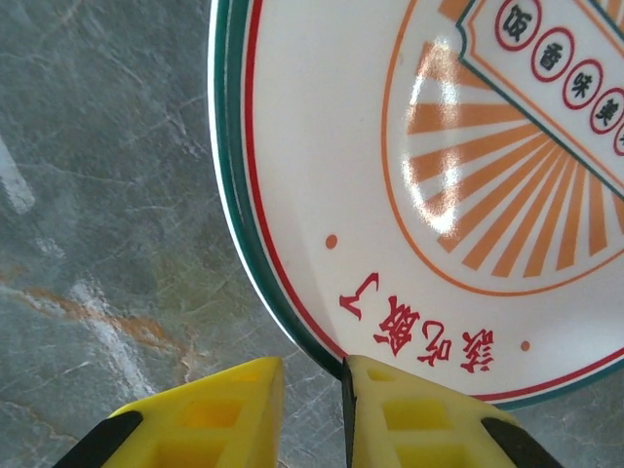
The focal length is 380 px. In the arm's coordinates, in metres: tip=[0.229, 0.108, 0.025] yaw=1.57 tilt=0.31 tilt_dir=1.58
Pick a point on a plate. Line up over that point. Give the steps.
Plate: pixel (419, 163)
Spot straight below the gripper: (294, 333)
Offset right in the picture ≈ 0.028 m
Offset up in the picture ≈ 0.048 m
Picture right, in the arm's axes = (cos(yaw), sin(yaw)) = (cos(1.57), sin(1.57)) = (0.001, 1.000)
Picture up, in the arm's axes = (-sin(yaw), cos(yaw)) = (-1.000, 0.001)
Move = offset right * picture right + offset up * picture up = 0.028 * (0.001, 1.000) + 0.048 * (-1.000, 0.001) = (-0.048, 0.028) m
Goal = tip + move = (0.229, 0.108) + (-0.048, 0.028) = (0.181, 0.136) m
Length of the move = sqrt((-0.048)^2 + 0.028^2) = 0.056 m
Lined up already (within 0.02 m)? 0.056 >= 0.02, so no
